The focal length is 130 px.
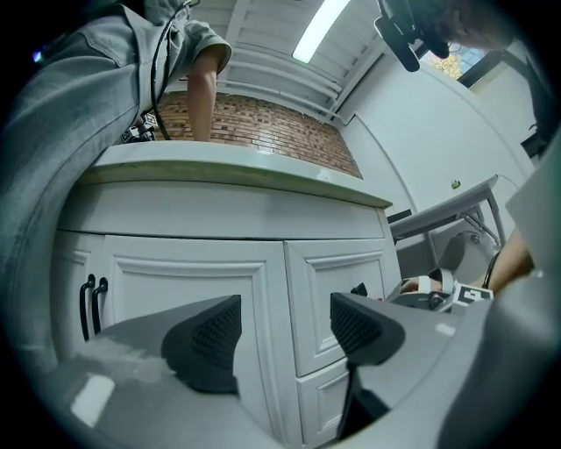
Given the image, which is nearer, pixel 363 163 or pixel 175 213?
pixel 175 213

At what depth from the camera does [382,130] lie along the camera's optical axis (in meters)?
0.999

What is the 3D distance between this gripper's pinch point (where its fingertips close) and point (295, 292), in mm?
83

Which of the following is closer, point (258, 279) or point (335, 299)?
point (335, 299)

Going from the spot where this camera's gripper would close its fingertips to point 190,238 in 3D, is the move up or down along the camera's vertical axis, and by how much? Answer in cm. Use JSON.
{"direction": "up", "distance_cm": 3.6}

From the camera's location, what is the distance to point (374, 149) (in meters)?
1.112

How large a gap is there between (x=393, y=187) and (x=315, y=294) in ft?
4.309

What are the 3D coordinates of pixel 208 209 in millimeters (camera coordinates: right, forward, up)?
(-105, 174, 24)

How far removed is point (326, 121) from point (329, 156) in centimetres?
88.0

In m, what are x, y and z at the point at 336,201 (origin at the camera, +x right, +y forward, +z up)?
(0.116, 0.269, 0.053)

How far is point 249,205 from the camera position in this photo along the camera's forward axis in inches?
7.77

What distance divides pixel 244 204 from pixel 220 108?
1.405m

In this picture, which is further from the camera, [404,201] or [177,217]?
[404,201]

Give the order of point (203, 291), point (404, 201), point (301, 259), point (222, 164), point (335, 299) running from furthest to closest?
point (404, 201) → point (301, 259) → point (222, 164) → point (203, 291) → point (335, 299)

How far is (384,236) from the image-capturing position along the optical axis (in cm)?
30.1

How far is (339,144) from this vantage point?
139.6 cm

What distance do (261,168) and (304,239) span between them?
0.130 meters

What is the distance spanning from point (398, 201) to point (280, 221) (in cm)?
125.6

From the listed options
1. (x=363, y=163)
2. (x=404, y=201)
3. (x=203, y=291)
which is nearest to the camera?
(x=203, y=291)

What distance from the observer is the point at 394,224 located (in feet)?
1.698

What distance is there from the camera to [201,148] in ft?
0.522

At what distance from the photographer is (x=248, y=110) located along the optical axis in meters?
1.041

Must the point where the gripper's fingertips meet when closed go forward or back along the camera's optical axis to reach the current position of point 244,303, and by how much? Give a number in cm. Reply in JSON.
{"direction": "forward", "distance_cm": 4.4}

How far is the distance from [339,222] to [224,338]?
0.255m

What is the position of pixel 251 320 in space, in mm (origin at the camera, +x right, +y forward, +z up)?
(-40, 149, -124)

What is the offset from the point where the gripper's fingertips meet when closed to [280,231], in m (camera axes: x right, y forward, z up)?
(-0.011, 0.093, 0.045)

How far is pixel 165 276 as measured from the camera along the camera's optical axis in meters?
0.128
